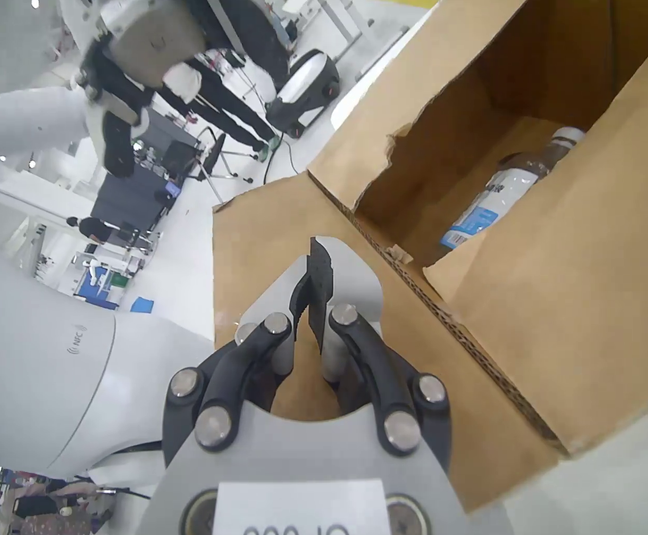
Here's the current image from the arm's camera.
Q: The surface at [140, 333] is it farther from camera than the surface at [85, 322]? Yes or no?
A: Yes.
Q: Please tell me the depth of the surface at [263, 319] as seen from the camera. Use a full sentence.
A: The distance from the camera to the surface at [263, 319] comes out to 89 millimeters.
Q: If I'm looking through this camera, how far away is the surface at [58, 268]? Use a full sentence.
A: The depth of the surface at [58, 268] is 4401 millimeters.
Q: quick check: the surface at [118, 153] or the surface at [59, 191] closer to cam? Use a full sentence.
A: From the camera's viewpoint, the closer of the surface at [118, 153] and the surface at [59, 191] is the surface at [118, 153].
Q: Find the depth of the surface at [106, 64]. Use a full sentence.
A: The distance from the camera to the surface at [106, 64] comes out to 133 millimeters.
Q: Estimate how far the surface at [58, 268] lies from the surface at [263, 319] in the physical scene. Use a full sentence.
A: Going straight from the surface at [263, 319] to the surface at [58, 268] covers 6699 millimeters.
